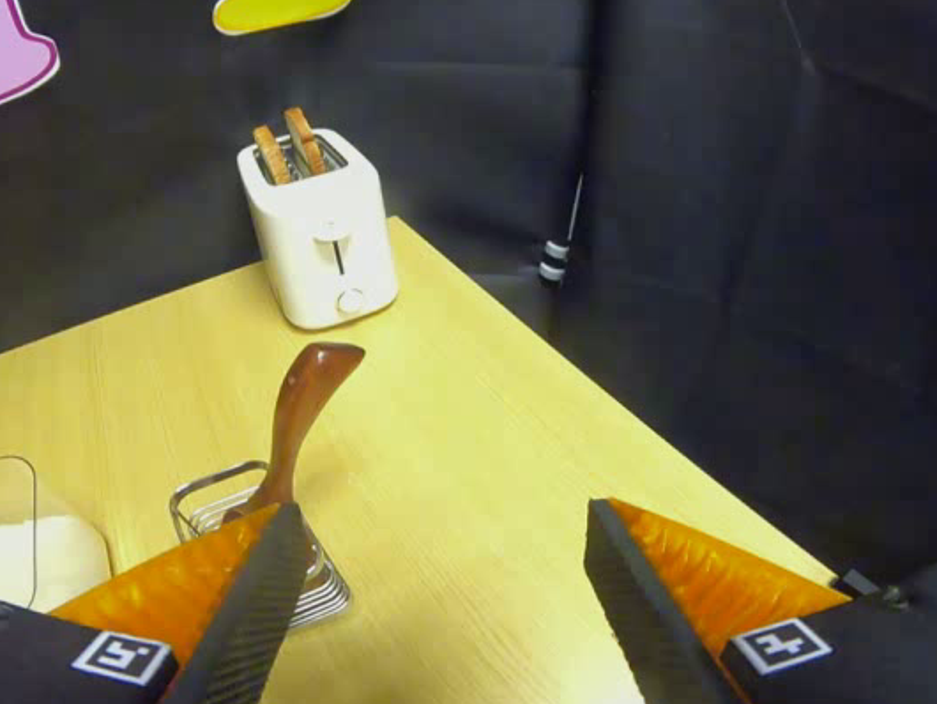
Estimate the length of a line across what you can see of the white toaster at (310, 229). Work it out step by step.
Actual span: about 12.4 cm
Opposite edges: (260, 244), (382, 209)
Span in pixels = sqrt((382 - 260)^2 + (244 - 209)^2) = 127 px
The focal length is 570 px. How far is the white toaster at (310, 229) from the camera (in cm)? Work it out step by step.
Depth = focal length * actual span / span in pixels = 570 * 12.4 / 127 = 55.7 cm
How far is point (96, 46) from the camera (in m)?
0.426
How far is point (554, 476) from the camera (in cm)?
40.1
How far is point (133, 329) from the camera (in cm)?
61.2
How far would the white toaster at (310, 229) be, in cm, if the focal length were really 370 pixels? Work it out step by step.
Depth = focal length * actual span / span in pixels = 370 * 12.4 / 127 = 36.1 cm
